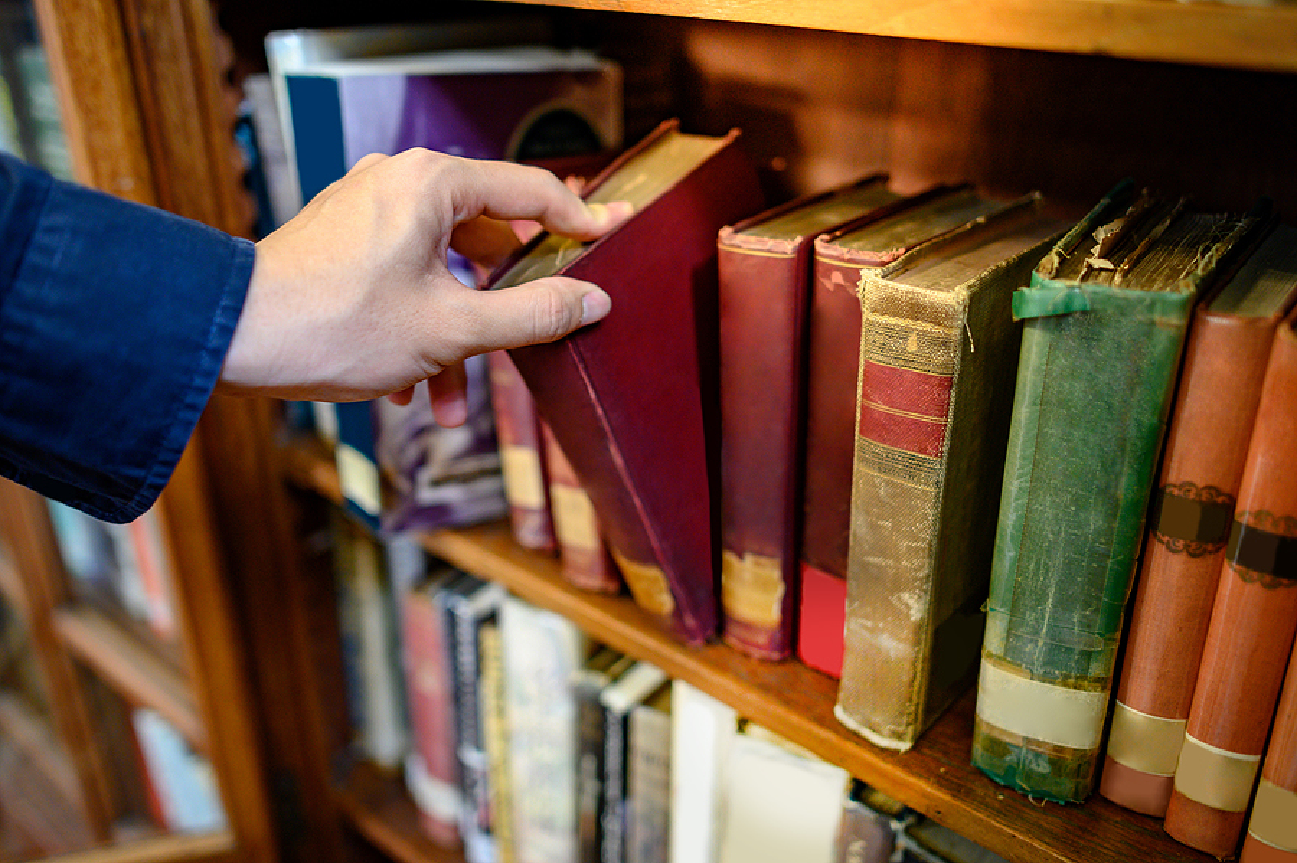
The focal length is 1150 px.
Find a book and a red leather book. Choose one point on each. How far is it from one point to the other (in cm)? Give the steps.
Book: pixel (1081, 476), depth ≈ 46.3 cm
Red leather book: pixel (647, 363), depth ≈ 56.2 cm
Offset across the image ≈ 18.2 cm
Depth offset = 56.2 − 46.3 = 9.9 cm
Total distance = √(offset across the image² + depth offset²) = √(18.2² + 9.9²) = 20.7 cm
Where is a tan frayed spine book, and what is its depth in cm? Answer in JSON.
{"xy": [930, 468], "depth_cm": 48.6}
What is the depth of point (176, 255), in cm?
48.3
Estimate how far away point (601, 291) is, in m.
0.534
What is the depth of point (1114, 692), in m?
0.511
